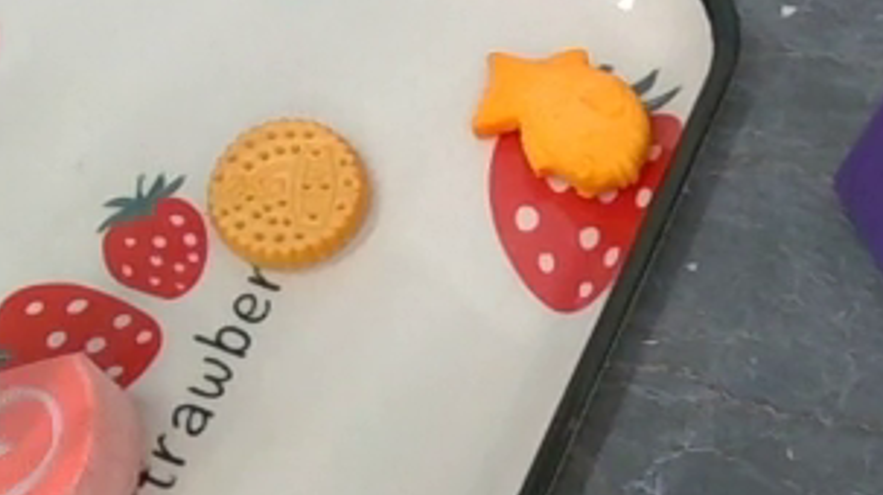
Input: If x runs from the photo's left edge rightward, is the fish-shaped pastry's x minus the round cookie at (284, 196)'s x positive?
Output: yes
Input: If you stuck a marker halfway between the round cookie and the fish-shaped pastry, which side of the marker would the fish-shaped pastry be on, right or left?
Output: right
